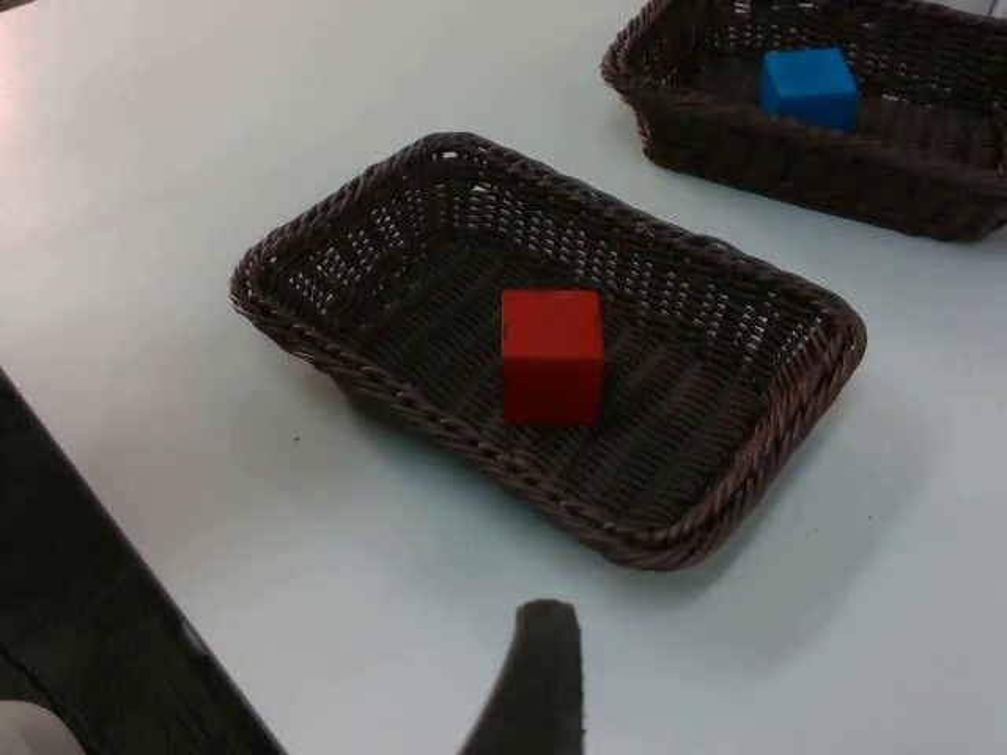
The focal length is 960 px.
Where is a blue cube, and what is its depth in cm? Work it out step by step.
Location: (809, 85)
Opposite edges: (760, 88), (856, 88)
Size in the image = 856 - 760 = 96 px
True size ≈ 5.9 cm
Distance from the camera = focal length * true size / size in the image = 960 * 5.9 / 96 = 59.0 cm
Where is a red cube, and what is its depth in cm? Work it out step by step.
Location: (551, 337)
Opposite edges: (553, 290), (553, 422)
Size in the image = 422 - 290 = 132 px
True size ≈ 6.8 cm
Distance from the camera = focal length * true size / size in the image = 960 * 6.8 / 132 = 49.5 cm
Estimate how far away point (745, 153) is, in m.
0.616
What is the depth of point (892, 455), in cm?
49.8
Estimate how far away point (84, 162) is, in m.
0.680
